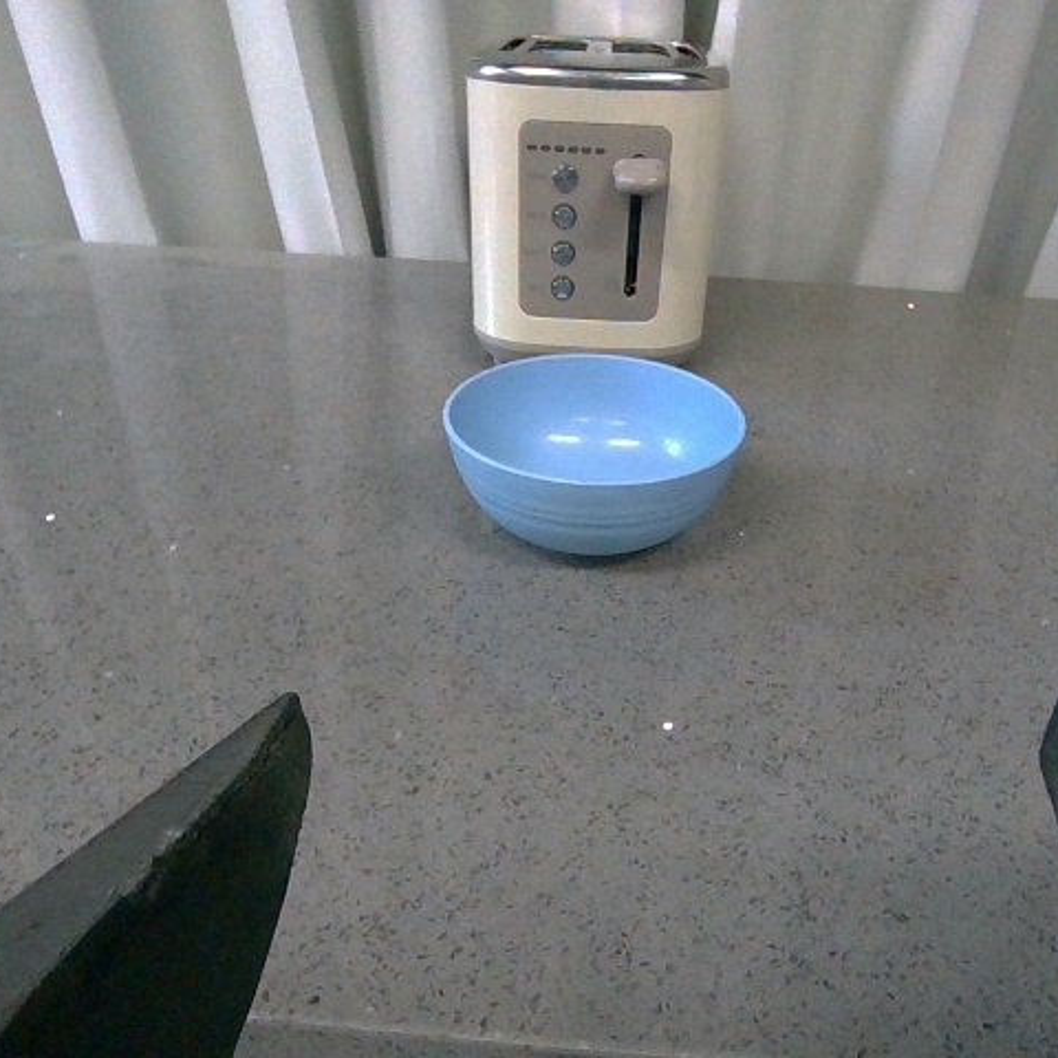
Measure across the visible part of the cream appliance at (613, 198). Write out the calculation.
Physical size ≈ 14.4 cm
Endpoints: (472, 198), (715, 198)
Apparent size = 715 - 472 = 243 px
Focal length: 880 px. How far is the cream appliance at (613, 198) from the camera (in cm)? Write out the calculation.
Distance = focal length · physical size / apparent size = 880 · 14.4 / 243 = 52.1 cm
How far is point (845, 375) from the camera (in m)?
0.607
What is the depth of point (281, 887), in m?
0.092
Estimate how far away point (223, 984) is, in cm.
8.2
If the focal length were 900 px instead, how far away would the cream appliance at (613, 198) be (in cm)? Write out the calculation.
Distance = focal length · physical size / apparent size = 900 · 14.4 / 243 = 53.3 cm
